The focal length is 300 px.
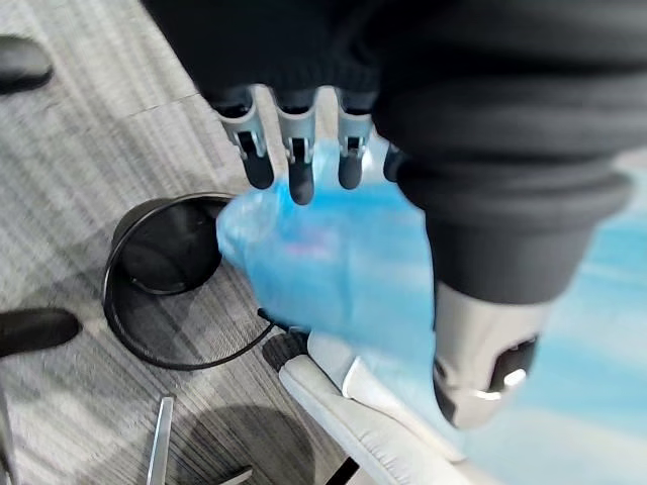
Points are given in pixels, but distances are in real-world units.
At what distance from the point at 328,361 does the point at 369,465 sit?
16.5cm

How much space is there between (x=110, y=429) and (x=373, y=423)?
480 millimetres

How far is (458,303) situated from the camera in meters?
0.063

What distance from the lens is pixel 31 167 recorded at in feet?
1.388

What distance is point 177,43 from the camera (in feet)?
0.235

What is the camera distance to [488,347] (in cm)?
6.5

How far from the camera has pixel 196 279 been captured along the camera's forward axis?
57.9cm

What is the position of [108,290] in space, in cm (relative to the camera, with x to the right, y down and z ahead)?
(-28.8, 5.2, 38.9)

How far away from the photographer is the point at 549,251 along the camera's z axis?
0.166 ft

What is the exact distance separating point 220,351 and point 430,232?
68.7 centimetres

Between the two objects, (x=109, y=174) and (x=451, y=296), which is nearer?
(x=451, y=296)

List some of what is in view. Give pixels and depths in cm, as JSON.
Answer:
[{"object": "small black bin", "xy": [167, 248], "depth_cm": 53.9}]

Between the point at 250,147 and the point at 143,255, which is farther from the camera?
the point at 143,255

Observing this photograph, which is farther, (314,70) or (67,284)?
(67,284)

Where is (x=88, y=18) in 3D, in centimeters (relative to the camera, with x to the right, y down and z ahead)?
(-35.0, -33.0, 42.8)

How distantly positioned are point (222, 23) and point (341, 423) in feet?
1.634

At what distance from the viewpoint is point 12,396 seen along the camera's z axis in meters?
0.456

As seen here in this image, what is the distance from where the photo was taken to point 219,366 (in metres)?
0.660
